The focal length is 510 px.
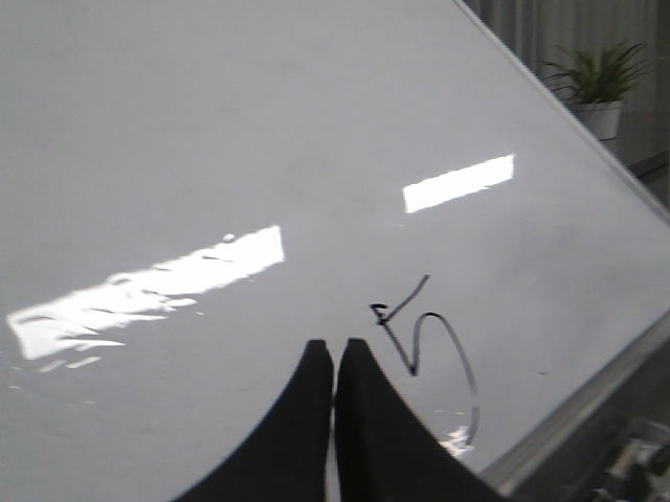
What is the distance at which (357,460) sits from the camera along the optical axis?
74 mm

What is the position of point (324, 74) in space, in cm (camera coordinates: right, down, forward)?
(-1.1, -15.4, 51.4)

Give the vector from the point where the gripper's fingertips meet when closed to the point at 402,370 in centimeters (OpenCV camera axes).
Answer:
(4.6, 6.3, 23.7)

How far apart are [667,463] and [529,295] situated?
274 mm

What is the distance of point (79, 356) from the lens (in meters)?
0.28

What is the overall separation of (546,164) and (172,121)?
0.42 m

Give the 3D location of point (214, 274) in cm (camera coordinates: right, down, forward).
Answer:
(-7.9, 2.9, 33.8)

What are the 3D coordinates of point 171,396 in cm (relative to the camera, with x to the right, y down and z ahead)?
(-9.0, 9.1, 28.4)

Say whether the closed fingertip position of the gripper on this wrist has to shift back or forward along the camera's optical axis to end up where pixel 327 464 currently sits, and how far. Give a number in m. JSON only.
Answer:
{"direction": "back", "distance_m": 0.048}

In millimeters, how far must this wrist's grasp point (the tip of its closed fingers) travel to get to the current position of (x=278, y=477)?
52

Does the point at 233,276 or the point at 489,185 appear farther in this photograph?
the point at 489,185

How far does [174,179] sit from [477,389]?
0.26 m

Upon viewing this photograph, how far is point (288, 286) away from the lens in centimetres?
35.6

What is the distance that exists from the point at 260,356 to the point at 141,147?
173 millimetres

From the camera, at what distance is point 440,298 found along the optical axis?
40.7cm

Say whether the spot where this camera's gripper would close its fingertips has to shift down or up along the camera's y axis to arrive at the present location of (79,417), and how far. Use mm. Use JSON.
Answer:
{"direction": "down", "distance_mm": 61}

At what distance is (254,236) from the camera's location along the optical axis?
36.8 cm

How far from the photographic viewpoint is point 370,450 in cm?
7.3

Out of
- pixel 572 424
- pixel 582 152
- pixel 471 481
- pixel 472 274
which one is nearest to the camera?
pixel 471 481

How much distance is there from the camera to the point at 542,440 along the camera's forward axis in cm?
36.0

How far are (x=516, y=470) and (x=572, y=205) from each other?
1.067 feet

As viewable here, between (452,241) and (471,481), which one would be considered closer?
(471,481)

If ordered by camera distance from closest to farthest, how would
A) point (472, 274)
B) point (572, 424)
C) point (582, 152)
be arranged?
point (572, 424) → point (472, 274) → point (582, 152)

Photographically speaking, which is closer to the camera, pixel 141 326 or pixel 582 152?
pixel 141 326

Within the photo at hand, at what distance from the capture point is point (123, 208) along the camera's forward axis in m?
0.34

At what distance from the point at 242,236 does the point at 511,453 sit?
234 millimetres

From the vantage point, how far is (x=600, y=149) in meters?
0.67
